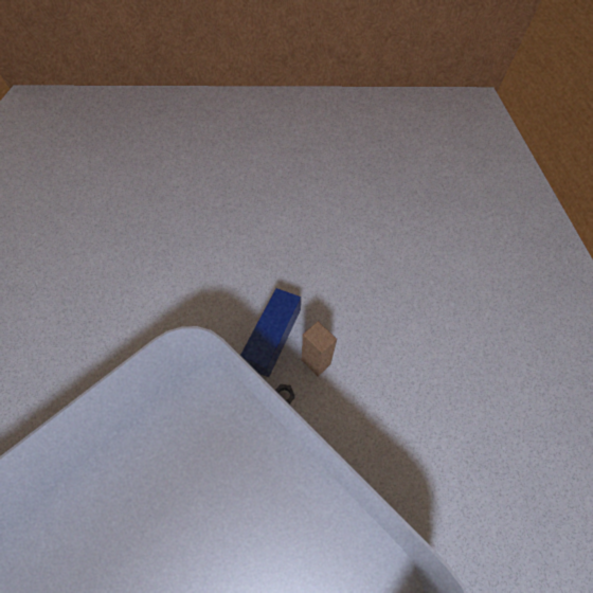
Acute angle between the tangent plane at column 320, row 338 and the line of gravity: 90 deg
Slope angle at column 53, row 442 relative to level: 90 deg
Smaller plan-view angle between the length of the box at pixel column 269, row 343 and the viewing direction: 22 deg
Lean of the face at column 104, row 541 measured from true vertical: 90 deg
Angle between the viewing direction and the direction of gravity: 32 deg
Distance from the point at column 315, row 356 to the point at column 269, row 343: 5.1 centimeters
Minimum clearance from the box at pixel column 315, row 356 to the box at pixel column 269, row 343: 2.5 centimeters
